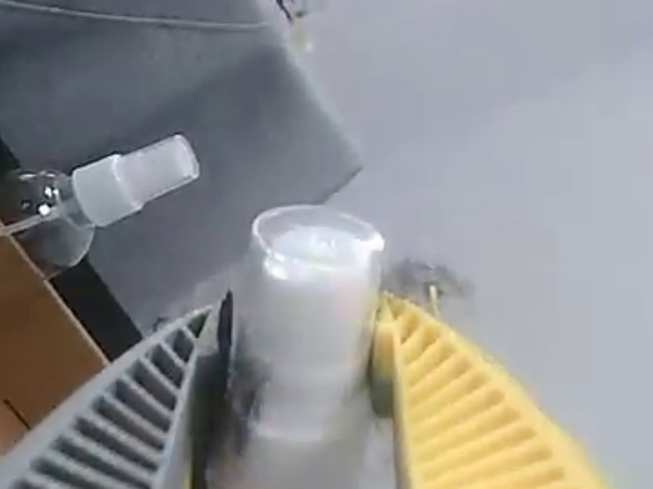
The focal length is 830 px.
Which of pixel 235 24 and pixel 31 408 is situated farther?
pixel 235 24

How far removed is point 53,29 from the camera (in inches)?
22.56

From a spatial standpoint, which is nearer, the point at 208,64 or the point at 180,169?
the point at 180,169

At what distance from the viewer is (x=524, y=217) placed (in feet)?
4.279

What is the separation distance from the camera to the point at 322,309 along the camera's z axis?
0.386 feet

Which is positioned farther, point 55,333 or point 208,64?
point 208,64

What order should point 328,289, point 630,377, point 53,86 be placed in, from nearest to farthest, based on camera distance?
1. point 328,289
2. point 53,86
3. point 630,377

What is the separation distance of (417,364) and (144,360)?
1.47 inches

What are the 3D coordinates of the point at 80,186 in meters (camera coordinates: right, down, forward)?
(-0.091, -0.022, 0.308)

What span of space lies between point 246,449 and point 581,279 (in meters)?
1.096

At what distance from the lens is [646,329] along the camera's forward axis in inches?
41.40

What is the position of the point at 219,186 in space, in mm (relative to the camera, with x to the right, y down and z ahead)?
(-91, -50, 703)

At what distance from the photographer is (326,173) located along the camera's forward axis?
72.4cm

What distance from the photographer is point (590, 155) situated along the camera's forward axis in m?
1.352

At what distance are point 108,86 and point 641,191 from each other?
89.8 centimetres

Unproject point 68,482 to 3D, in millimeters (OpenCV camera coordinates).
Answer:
(-28, 26, 92)

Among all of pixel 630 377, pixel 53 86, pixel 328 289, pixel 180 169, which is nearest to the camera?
pixel 328 289

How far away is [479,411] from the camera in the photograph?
0.348ft

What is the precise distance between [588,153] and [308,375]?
4.341ft

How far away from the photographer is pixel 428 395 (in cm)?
10.9

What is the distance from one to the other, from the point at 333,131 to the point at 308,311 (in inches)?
22.93

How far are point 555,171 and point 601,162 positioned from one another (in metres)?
0.073

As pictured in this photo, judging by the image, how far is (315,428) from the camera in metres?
0.123
